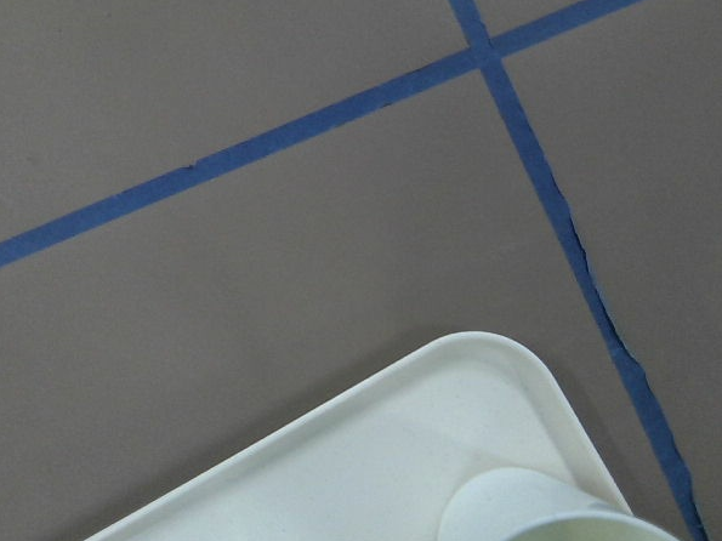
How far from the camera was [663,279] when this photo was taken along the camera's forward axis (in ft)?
0.76

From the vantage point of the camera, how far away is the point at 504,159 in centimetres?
23.8

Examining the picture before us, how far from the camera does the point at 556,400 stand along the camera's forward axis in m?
0.22

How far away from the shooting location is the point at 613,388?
230 millimetres

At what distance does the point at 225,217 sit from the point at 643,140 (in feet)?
0.59

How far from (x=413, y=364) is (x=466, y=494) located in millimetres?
54

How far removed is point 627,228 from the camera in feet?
0.77

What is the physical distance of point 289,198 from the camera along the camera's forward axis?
9.39 inches

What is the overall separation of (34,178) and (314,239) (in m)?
0.12

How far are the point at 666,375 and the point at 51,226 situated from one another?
264 millimetres

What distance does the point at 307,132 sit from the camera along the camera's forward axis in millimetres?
241

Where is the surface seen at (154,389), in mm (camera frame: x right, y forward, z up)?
(-85, 233, -49)

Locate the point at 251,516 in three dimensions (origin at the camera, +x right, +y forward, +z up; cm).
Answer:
(-4.4, 22.7, -9.9)

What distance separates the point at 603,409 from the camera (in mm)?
230

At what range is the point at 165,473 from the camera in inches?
9.05

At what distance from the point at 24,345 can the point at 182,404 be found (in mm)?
71

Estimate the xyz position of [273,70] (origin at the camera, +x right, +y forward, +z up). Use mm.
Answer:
(-37, 243, 86)

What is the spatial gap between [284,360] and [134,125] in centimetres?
11.9
